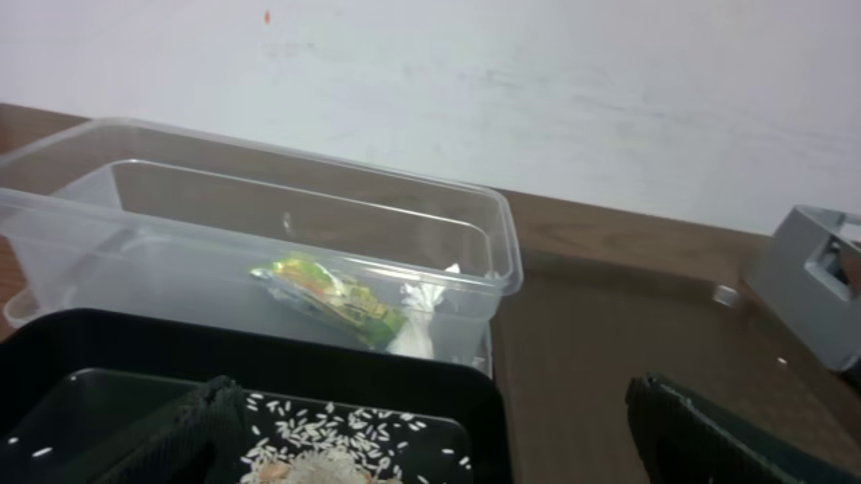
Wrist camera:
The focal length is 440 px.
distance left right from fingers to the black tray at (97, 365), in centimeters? 20.6 cm to the left
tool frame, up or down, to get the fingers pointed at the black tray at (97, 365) down
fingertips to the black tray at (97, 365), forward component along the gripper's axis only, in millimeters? approximately 134 mm
